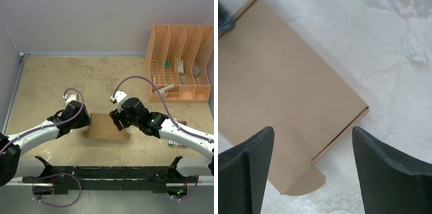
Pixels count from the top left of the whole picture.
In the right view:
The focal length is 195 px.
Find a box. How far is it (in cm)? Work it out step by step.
Position in the image: (269, 89)
Opposite edges: (228, 140), (316, 53)
Size in the image = √((316 - 228)² + (140 - 53)²) = 124 px
Real size ≈ 15.1 cm
Distance = focal length × real size / size in the image = 195 × 15.1 / 124 = 23.7 cm
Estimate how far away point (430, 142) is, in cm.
27.2
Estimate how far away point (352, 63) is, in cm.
26.7
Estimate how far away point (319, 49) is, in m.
0.265
